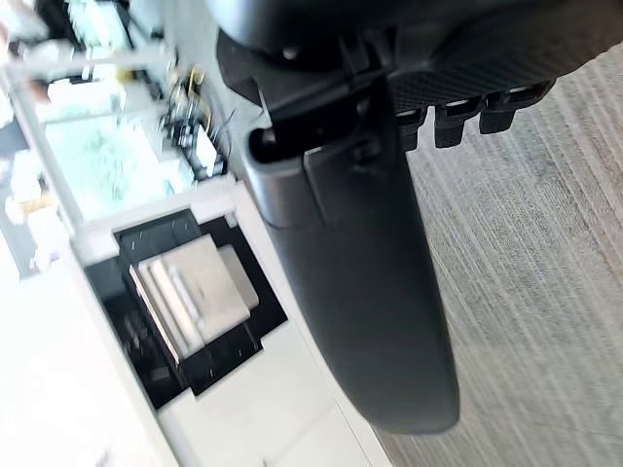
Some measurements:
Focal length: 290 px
**Depth to the point at x=452, y=402, please. Give it in millimetres. Answer in JSON.**
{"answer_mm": 69}

**Depth to the point at x=526, y=113, please. Give it in millimetres. Answer in JSON.**
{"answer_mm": 585}

**Depth to the point at x=472, y=148, please. Give it in millimetres. Answer in JSON.**
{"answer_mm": 670}

**Depth to the point at x=205, y=274, please. Give it in millimetres. Answer in JSON.**
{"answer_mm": 1249}

